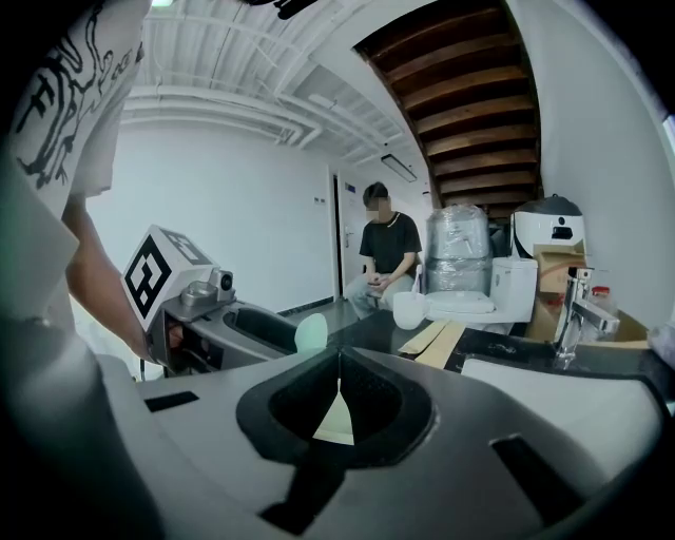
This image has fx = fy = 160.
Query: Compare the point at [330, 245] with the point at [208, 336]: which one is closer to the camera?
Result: point at [208, 336]
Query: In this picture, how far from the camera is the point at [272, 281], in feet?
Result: 6.2
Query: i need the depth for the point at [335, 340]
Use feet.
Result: 1.2
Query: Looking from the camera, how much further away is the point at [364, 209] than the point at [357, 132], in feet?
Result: 3.4
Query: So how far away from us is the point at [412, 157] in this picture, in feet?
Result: 8.5
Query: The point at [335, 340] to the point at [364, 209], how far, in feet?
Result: 9.0
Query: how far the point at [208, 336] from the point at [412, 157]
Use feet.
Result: 12.4
